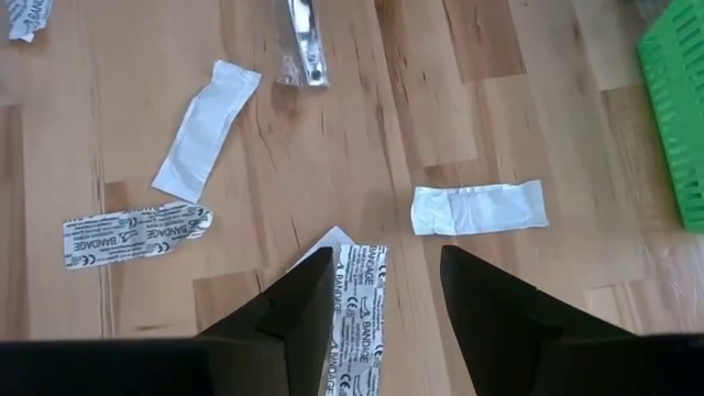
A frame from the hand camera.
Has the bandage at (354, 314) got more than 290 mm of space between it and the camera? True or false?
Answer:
false
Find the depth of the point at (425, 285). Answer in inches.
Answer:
Its depth is about 8.0 in.
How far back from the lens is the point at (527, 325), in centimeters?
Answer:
It's about 6.2 cm away.
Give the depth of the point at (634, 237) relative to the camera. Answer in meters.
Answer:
It's about 0.213 m away.
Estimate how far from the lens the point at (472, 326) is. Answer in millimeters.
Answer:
84 mm.
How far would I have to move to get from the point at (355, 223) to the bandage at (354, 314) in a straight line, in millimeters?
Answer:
50 mm
